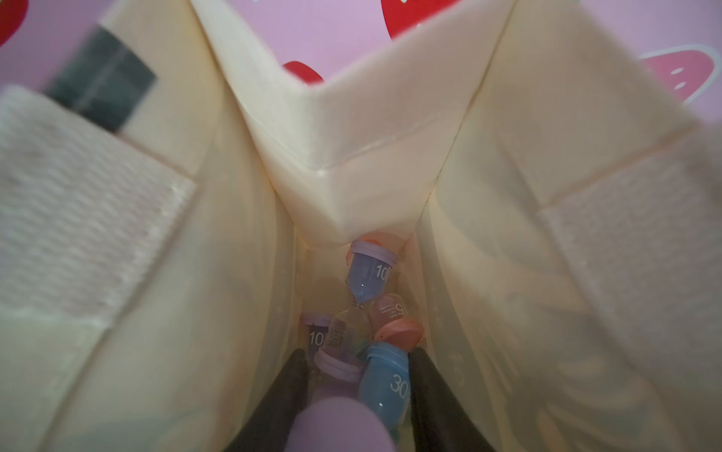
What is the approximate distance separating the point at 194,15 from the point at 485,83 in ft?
0.272

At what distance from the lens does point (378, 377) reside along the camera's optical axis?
17.4cm

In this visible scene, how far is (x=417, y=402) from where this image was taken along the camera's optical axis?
8.2 centimetres

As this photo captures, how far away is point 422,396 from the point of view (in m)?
0.076

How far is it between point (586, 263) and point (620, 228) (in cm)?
1.2

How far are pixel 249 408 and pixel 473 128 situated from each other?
0.148 m

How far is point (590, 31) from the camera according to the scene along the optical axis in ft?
0.168

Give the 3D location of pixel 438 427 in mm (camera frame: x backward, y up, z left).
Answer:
(-63, -48, -20)

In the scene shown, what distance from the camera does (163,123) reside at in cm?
6.6

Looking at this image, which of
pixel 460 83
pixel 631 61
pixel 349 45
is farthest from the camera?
pixel 349 45

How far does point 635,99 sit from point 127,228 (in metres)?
0.113

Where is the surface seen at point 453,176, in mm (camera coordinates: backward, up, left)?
(-113, 19, -43)

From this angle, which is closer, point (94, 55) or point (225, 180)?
point (94, 55)

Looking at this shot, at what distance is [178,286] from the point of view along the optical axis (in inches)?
3.12

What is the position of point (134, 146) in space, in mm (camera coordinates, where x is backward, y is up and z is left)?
(-62, 17, 54)

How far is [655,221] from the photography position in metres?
0.052

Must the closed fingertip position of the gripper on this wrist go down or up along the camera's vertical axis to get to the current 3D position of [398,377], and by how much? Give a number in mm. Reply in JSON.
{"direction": "down", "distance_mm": 50}

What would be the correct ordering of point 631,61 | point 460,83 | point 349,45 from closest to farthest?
1. point 631,61
2. point 460,83
3. point 349,45

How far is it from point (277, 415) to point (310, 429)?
0.013 meters

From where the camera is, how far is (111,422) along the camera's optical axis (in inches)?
2.53

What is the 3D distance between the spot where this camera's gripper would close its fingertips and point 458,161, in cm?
8.6

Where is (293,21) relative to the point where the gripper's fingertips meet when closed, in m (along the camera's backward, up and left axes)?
(-0.225, 0.286, 0.080)

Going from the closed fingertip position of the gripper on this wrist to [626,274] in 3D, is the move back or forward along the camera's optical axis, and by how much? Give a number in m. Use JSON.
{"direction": "back", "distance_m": 0.036}

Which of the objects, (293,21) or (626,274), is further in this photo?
(293,21)

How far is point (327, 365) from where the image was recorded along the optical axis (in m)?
0.188

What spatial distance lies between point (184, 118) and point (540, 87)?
0.308ft

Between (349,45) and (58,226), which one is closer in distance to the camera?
(58,226)
